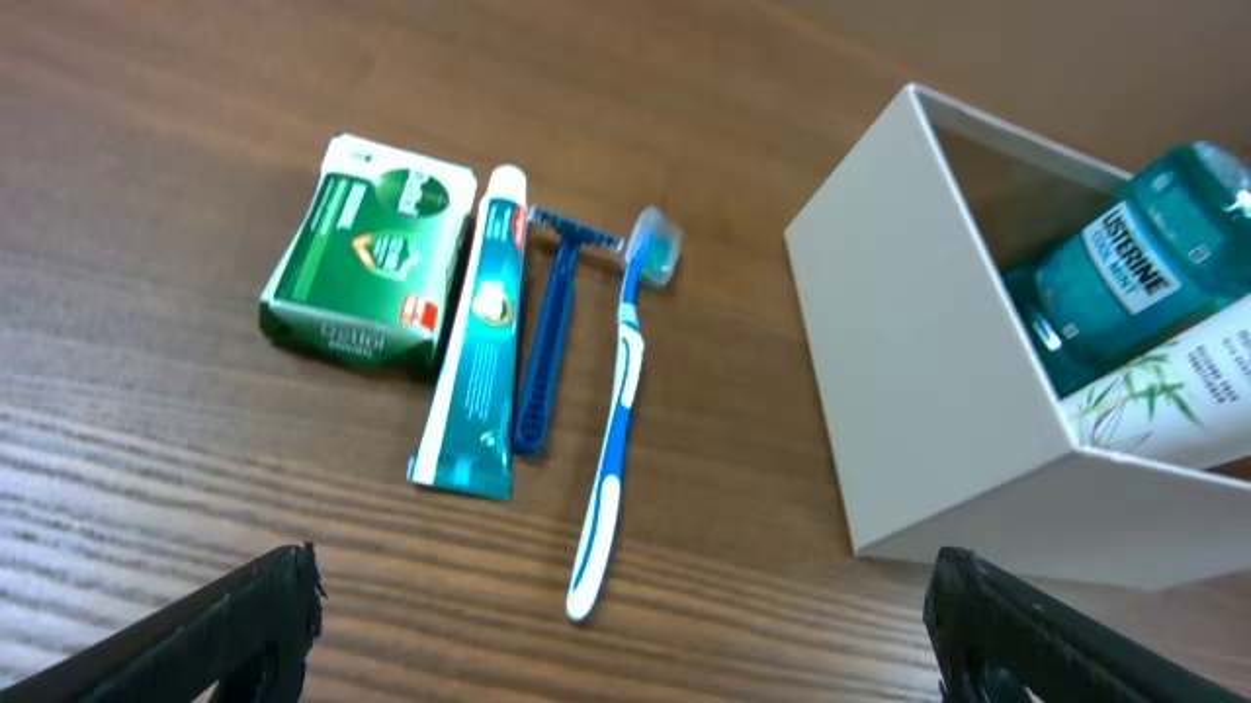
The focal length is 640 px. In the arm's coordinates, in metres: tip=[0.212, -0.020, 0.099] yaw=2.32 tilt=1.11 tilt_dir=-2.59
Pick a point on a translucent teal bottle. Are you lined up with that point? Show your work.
Translucent teal bottle: at (1154, 266)
Where the gripper would land if lowered straight down: (477, 683)
Gap right in the image ≈ 0.277 m
Gap up in the image ≈ 0.180 m
Image right, in the arm's axes = (cos(yaw), sin(yaw)) = (cos(2.32), sin(2.32)) = (-0.681, 0.732)
Image up, in the arm's axes = (-sin(yaw), cos(yaw)) = (-0.732, -0.681)
Move = gap right · image right + gap up · image up = 0.277 · (-0.681, 0.732) + 0.180 · (-0.732, -0.681) = (-0.320, 0.080) m
Target = tip + move = (0.212, -0.020) + (-0.320, 0.080) = (-0.108, 0.060) m
Distance to move = √((-0.320)² + 0.080²) = 0.330 m
Lined up (within 0.02 m)? 0.330 ≥ 0.02, so no
